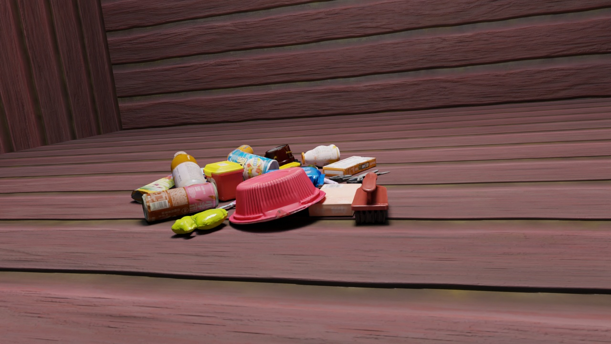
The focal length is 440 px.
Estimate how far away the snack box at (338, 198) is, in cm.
88.0
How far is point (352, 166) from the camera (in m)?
1.181
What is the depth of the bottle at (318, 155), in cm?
127.7
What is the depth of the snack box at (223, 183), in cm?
101.9
